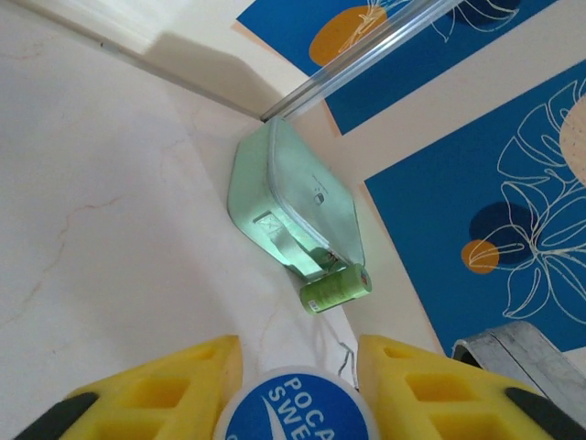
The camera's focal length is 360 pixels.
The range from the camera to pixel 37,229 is 0.30m.
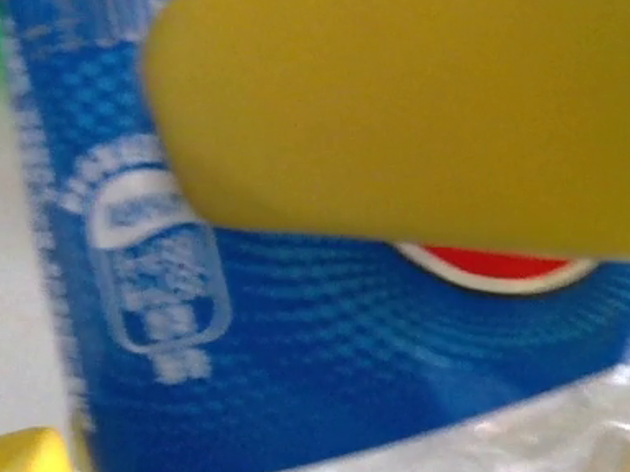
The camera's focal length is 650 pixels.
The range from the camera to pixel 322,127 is 0.04m.
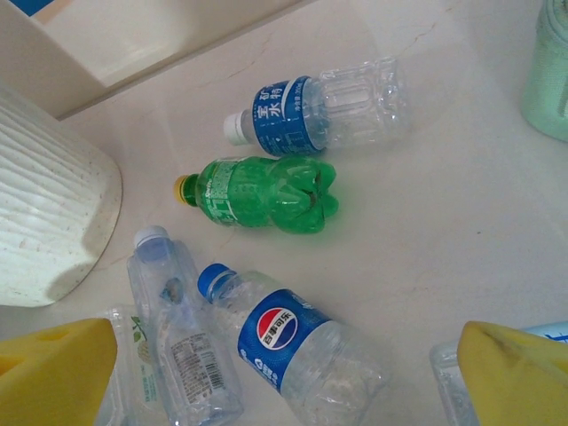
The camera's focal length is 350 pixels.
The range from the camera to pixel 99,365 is 0.09m.
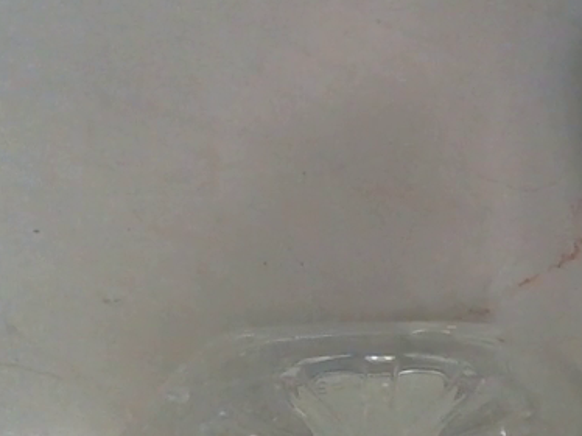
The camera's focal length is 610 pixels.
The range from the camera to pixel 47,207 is 0.11m.
